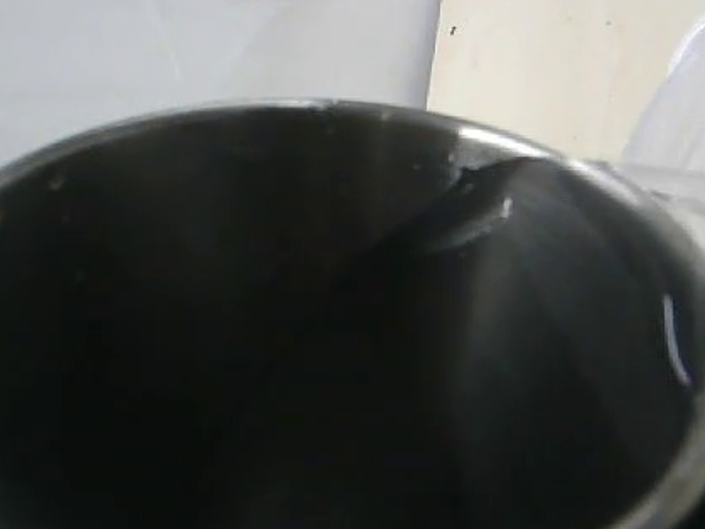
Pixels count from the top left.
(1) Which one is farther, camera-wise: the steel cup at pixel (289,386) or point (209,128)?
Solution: The steel cup at pixel (289,386) is more distant.
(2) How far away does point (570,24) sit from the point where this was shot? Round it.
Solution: I'd say 48 cm.
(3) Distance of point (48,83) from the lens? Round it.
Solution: It's roughly 45 cm from the lens.
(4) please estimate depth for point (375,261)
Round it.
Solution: 14 cm from the camera.
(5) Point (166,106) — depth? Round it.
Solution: It's 49 cm away.
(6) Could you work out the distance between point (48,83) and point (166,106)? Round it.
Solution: roughly 7 cm
